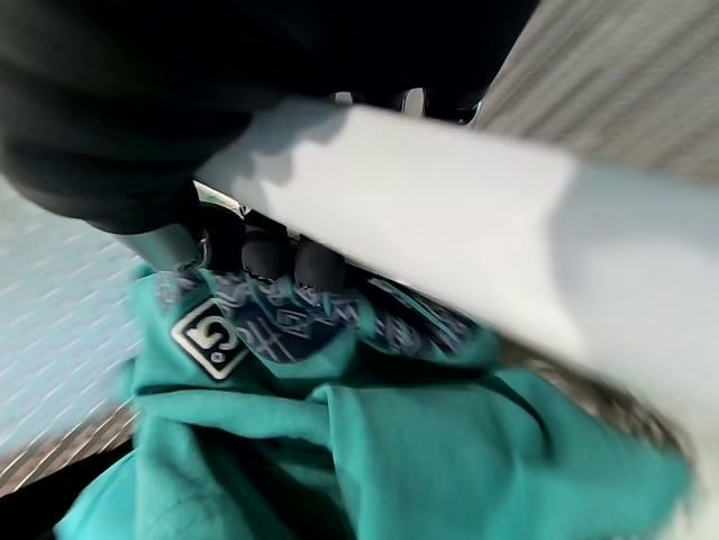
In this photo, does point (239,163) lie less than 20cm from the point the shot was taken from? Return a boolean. True
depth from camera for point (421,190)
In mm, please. 58
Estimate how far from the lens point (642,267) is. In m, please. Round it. 0.05
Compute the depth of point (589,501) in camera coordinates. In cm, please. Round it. 12
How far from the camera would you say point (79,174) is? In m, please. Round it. 0.07
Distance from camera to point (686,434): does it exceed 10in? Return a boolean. False
